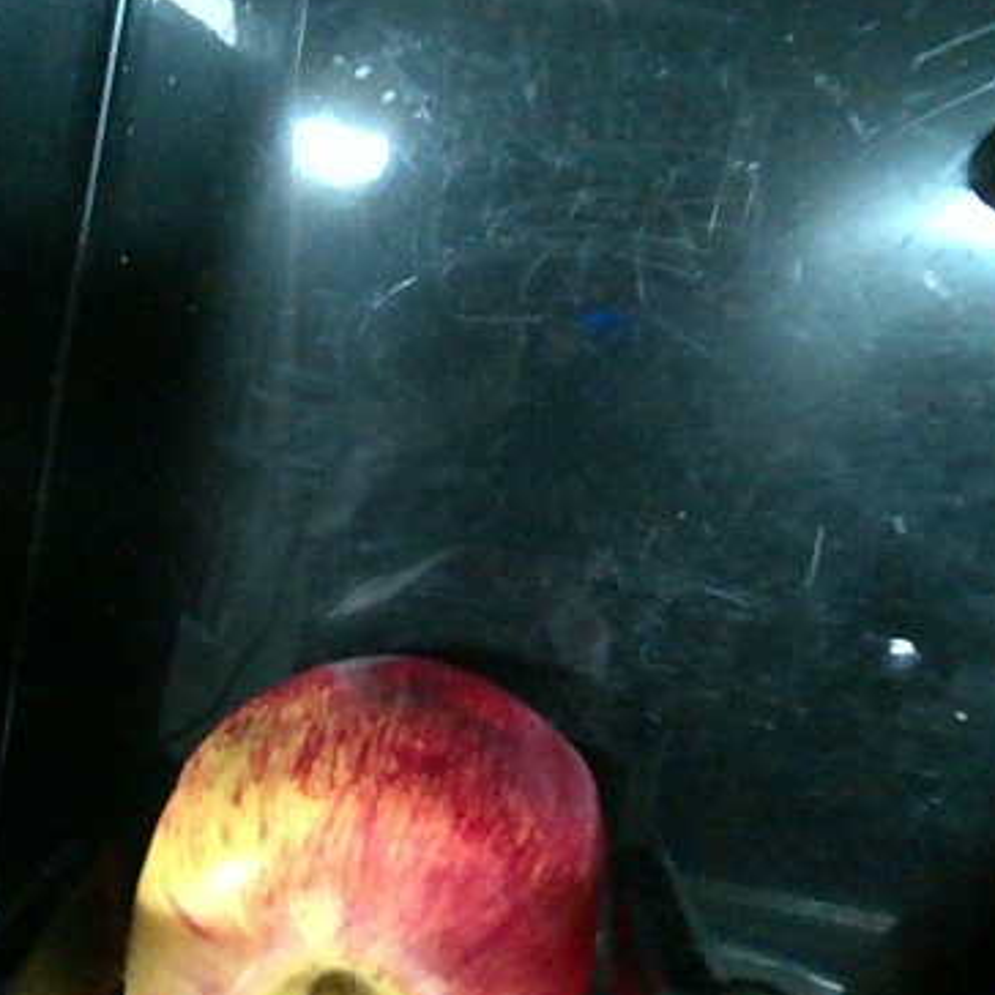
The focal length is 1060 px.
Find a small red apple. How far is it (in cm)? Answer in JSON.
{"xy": [356, 977], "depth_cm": 12.7}
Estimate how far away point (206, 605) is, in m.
0.190
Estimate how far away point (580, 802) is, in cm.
14.3
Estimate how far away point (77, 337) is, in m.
0.184
